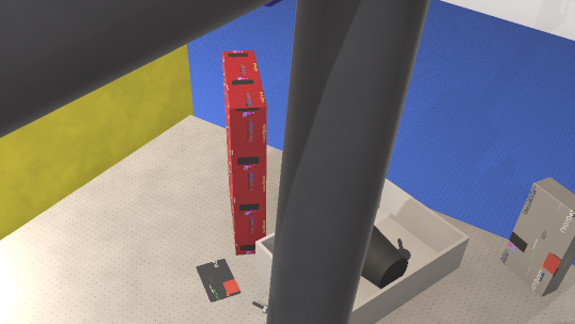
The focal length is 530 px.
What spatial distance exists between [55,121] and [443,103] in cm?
205.6

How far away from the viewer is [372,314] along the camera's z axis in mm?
807

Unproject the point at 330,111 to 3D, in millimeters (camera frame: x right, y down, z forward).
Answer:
(23, -27, 290)

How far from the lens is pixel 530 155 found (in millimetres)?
2298

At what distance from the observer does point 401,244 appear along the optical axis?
969mm

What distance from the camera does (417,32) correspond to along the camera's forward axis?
10.94 inches

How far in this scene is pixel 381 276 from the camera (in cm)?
83.1

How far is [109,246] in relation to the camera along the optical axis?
0.947m

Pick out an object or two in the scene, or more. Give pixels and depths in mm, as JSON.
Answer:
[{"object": "box", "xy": [246, 148], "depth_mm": 805}, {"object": "card", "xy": [218, 280], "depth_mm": 889}]

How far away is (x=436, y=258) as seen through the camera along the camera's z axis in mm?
849

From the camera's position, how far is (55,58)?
185mm

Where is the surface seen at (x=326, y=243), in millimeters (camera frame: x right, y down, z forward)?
(25, 53, 342)
